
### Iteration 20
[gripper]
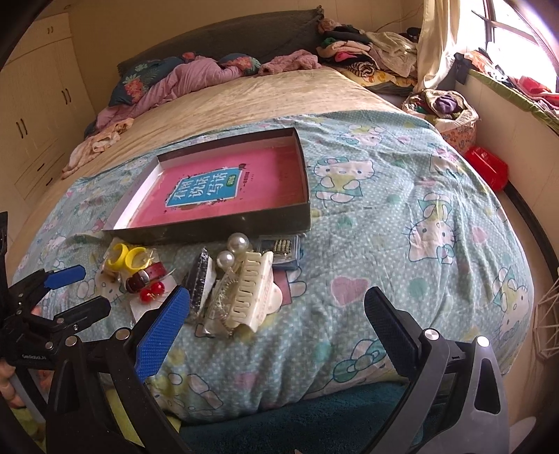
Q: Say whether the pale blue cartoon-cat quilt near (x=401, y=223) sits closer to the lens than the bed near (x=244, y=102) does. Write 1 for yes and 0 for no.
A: 1

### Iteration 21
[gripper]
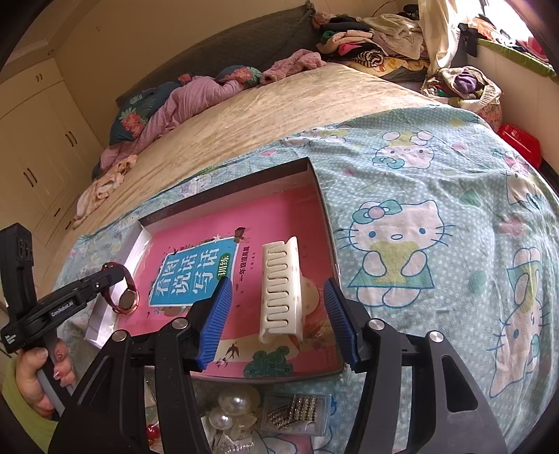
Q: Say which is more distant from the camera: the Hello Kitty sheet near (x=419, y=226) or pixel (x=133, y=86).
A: pixel (x=133, y=86)
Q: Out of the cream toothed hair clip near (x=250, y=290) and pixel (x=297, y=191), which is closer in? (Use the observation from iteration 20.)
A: the cream toothed hair clip near (x=250, y=290)

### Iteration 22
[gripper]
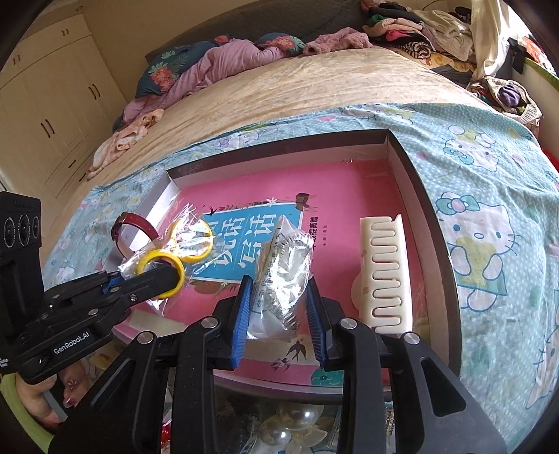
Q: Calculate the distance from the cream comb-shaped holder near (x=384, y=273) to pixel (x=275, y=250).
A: approx. 0.059 m
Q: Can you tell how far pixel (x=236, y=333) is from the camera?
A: approx. 0.075 m
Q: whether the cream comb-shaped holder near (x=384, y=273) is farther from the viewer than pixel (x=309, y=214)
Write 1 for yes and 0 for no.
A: 0
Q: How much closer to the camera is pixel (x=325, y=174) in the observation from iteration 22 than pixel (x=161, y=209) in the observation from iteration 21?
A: 0.083 m
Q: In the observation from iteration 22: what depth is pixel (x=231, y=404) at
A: approx. 0.110 m
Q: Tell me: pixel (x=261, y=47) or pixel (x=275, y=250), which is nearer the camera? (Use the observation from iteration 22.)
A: pixel (x=275, y=250)
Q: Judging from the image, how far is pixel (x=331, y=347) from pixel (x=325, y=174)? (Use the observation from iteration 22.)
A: approx. 0.183 m
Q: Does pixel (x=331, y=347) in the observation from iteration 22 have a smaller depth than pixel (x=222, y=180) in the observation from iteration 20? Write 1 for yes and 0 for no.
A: 1
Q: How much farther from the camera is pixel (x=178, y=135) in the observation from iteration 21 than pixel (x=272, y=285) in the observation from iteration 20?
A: 0.692 m
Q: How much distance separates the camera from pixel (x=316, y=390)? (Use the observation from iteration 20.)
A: approx. 0.150 m
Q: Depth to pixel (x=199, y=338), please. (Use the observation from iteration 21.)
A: approx. 0.071 m
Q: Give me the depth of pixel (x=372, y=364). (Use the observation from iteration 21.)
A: approx. 0.055 m
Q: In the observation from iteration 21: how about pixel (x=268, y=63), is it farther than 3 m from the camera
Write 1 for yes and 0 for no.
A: 0
